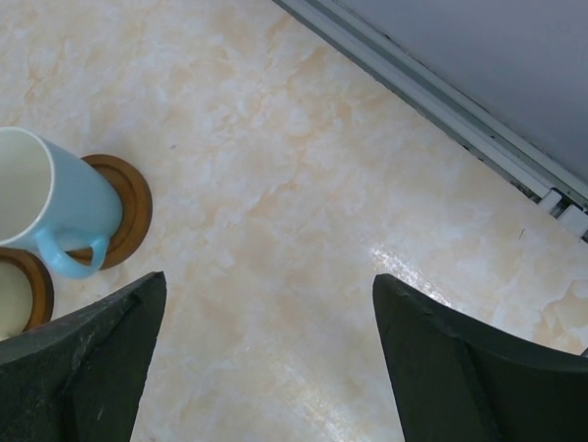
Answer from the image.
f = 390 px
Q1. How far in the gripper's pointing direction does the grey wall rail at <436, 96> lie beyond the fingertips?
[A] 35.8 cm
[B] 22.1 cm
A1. B

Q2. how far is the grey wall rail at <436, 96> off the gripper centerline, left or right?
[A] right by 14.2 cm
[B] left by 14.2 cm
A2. A

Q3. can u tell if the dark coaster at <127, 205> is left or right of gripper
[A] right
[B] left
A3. B

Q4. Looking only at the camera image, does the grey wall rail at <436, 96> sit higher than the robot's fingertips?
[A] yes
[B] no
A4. A

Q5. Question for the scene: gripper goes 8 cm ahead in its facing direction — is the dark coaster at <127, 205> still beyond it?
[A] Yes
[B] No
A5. A

